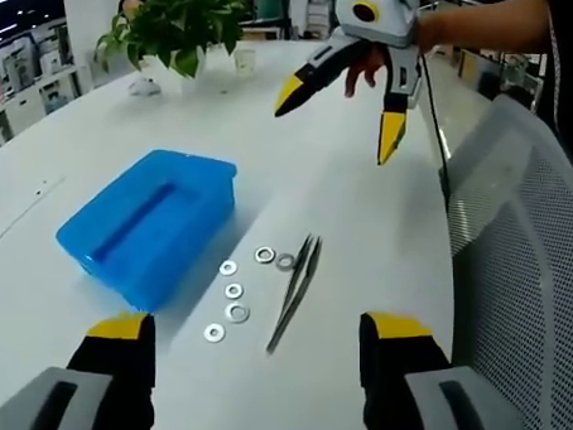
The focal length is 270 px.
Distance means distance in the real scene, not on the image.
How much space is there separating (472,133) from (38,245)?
0.612m

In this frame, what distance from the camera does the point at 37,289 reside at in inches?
7.38

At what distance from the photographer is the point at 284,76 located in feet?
2.345

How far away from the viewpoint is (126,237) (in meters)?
0.252

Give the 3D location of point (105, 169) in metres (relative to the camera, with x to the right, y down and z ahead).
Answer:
(-0.292, -0.070, 0.356)

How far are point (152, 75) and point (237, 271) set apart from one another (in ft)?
2.162

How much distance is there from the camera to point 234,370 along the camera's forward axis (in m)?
0.169

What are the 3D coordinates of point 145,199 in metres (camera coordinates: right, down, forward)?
(-0.169, -0.017, 0.291)

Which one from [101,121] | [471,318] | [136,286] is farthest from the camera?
[101,121]

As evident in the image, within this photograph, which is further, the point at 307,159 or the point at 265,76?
the point at 265,76

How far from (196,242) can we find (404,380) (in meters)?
0.210

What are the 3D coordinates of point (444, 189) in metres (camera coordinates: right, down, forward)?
(0.238, -0.033, 0.348)

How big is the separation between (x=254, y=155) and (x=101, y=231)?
0.234m

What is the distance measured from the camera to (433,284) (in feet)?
0.731

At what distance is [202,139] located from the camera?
1.382 ft

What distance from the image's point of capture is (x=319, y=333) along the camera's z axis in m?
0.194

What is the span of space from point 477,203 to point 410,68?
0.199 m

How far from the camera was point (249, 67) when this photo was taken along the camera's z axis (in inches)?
27.57

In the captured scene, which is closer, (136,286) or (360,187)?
(136,286)

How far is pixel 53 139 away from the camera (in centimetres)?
46.3

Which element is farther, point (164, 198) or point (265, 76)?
point (265, 76)

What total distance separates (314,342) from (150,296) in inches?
5.24

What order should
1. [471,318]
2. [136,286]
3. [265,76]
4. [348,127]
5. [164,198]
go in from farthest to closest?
[265,76]
[348,127]
[164,198]
[471,318]
[136,286]
